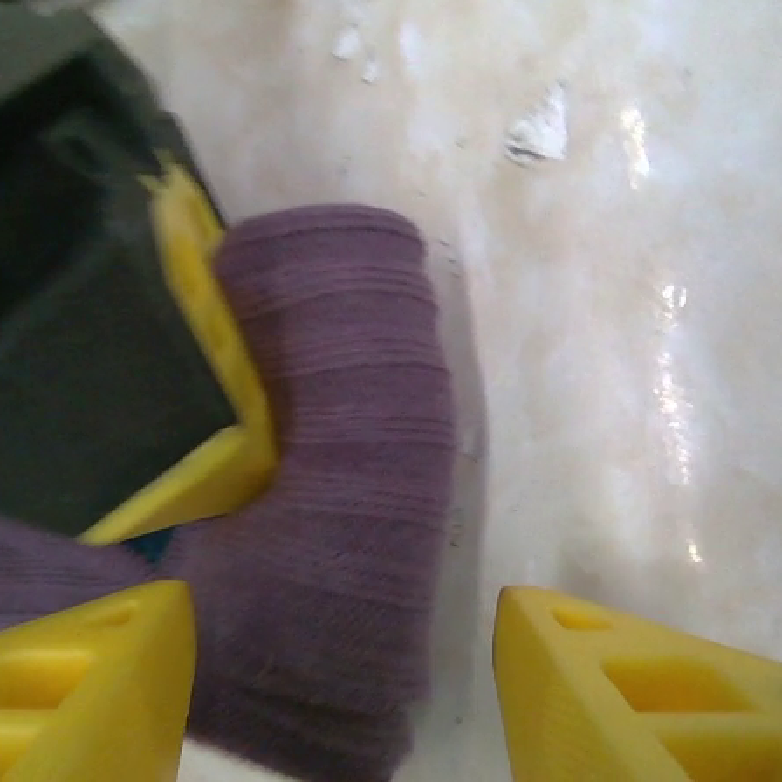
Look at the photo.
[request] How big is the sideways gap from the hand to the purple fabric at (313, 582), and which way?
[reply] Roughly 5 mm left for the purple fabric at (313, 582).
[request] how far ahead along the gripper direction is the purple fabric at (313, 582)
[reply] Looks like 12 mm.
